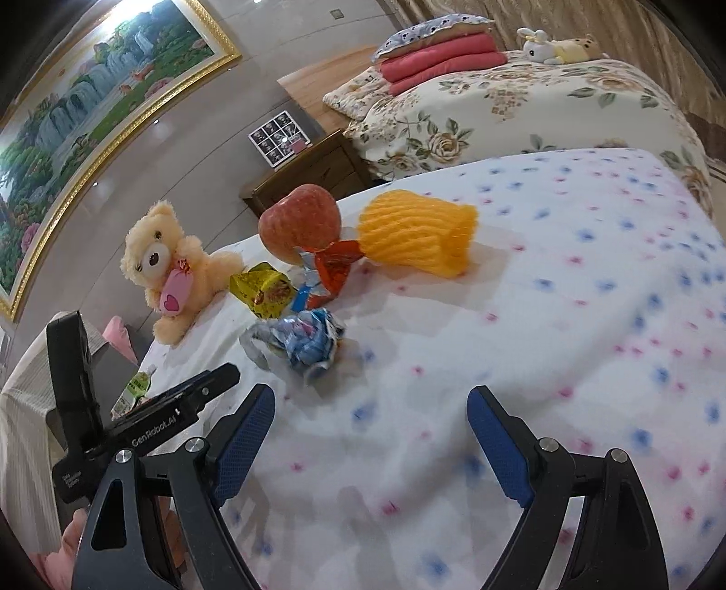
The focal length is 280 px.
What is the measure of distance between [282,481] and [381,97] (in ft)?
5.09

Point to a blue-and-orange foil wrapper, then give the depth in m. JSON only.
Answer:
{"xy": [329, 272], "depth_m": 0.223}

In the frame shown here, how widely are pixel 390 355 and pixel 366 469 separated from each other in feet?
0.23

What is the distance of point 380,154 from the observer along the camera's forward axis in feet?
3.65

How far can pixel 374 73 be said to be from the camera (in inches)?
46.43

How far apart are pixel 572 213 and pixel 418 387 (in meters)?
0.17

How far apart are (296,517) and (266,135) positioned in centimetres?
149.2

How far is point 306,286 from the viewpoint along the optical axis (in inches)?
9.66

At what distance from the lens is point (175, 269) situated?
341 millimetres

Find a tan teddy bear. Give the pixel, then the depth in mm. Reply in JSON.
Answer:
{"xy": [173, 268], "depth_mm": 342}

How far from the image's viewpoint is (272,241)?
0.27 metres

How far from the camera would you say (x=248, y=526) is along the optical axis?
130 mm

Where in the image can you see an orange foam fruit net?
(418, 234)

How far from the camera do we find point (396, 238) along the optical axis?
17.8 cm

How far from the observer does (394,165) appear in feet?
3.60

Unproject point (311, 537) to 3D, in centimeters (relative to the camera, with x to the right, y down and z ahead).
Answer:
(-3.1, 12.2, 11.2)

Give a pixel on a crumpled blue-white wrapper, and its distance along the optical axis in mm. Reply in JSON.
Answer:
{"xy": [304, 343], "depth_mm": 175}

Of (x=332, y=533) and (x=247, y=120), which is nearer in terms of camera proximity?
(x=332, y=533)

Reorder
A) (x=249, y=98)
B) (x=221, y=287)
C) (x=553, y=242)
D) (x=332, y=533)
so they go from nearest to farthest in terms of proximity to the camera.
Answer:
(x=332, y=533) → (x=553, y=242) → (x=221, y=287) → (x=249, y=98)

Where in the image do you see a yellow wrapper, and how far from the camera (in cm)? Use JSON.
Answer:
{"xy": [266, 291], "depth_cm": 23.3}

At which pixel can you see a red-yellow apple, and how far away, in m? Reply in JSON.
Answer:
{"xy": [300, 223], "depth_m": 0.254}

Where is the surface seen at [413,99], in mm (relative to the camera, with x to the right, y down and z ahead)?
(172, -820, 844)

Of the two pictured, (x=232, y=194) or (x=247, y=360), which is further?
(x=232, y=194)
